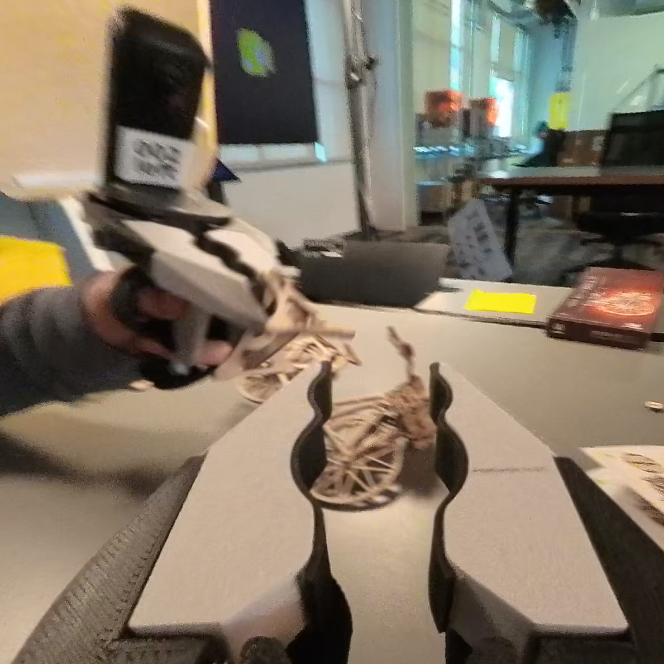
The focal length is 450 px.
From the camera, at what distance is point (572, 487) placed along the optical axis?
7.8 centimetres

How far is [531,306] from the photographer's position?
543mm

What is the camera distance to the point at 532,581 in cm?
6.0

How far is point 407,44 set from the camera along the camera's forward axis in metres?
5.190

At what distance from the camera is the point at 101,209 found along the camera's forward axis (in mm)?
256

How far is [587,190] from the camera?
2.328 metres

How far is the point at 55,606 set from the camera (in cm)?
6.6

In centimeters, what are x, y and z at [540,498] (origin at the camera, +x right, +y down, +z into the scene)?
(3.9, 3.1, 7.6)

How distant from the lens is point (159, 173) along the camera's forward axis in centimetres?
30.2

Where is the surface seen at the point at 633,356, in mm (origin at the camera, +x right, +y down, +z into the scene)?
(278, 24, 387)

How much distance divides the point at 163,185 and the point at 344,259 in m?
0.453

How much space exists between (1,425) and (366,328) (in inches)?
13.59

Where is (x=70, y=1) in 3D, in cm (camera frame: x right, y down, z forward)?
(-28.7, -36.1, 61.8)

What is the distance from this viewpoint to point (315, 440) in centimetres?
10.2
